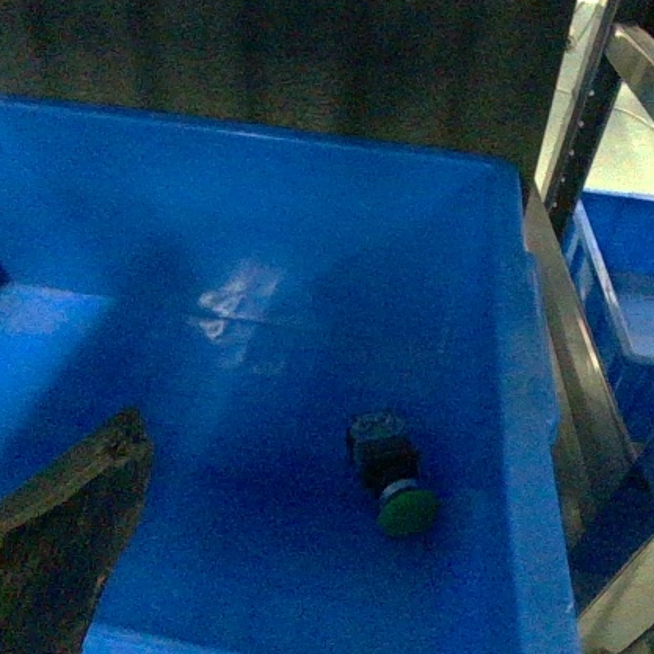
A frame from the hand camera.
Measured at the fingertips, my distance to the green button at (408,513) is 27.8 cm.
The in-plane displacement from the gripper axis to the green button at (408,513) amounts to 2.3 cm right and 21.9 cm down.
